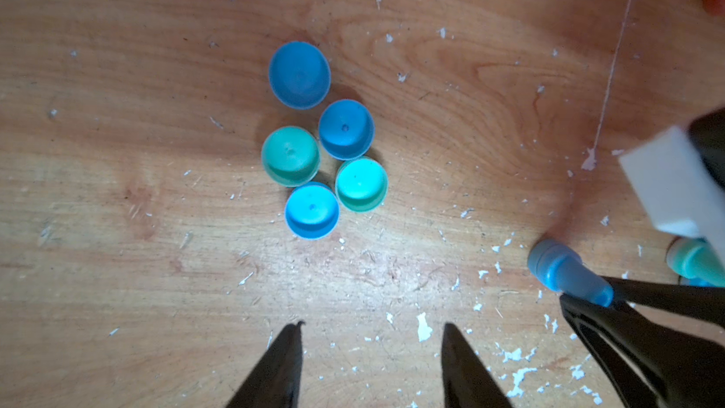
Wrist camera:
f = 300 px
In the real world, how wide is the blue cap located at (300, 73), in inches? Close to 1.0 inches.
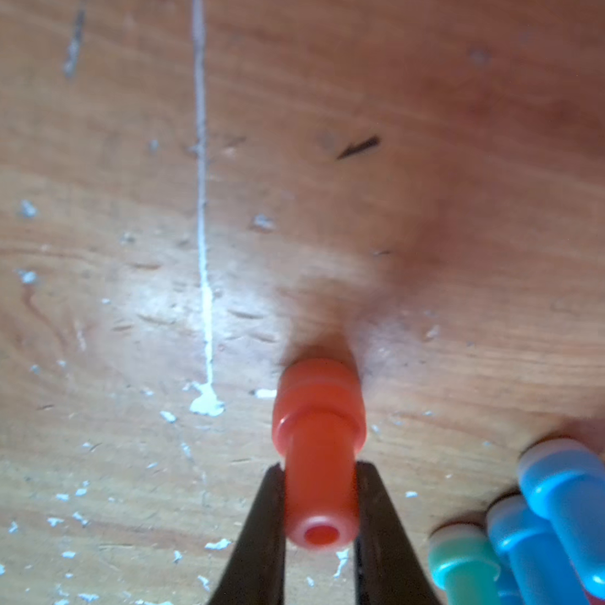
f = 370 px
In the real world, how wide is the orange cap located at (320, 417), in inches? Close to 0.7 inches.
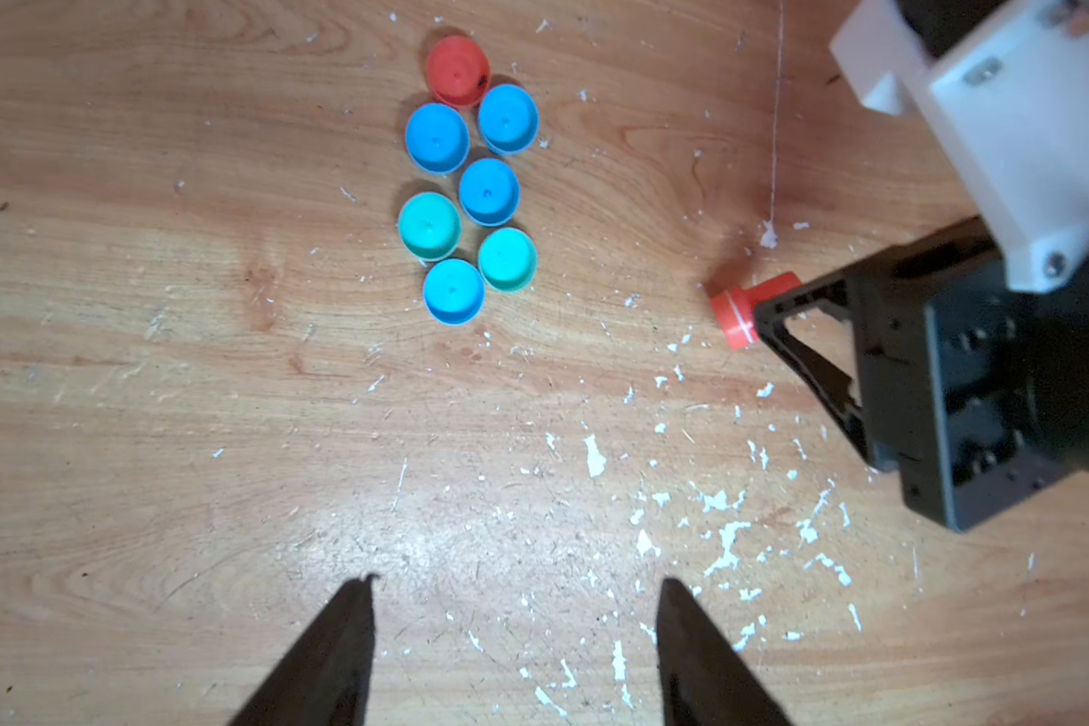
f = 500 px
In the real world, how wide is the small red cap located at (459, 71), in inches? Close to 1.0 inches.
